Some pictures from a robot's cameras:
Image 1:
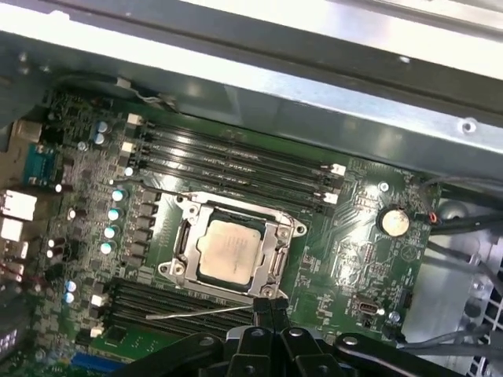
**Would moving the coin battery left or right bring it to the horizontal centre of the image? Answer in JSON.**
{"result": "left"}

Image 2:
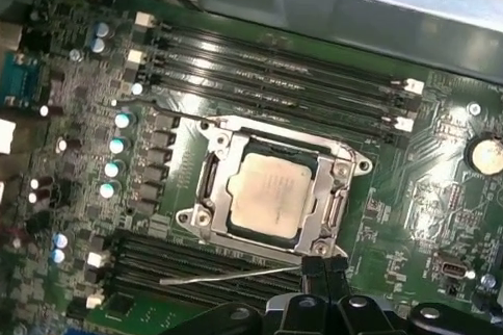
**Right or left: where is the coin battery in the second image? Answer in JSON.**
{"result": "right"}

